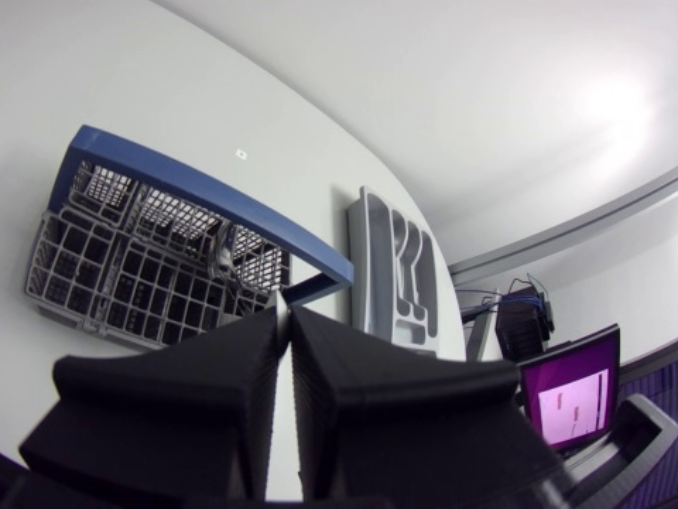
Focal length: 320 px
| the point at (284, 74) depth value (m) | 0.624 |
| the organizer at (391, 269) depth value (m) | 0.604 |
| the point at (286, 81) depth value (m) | 0.641 |
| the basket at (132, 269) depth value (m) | 0.200 |
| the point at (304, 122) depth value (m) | 0.628 |
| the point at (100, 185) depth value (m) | 0.195 |
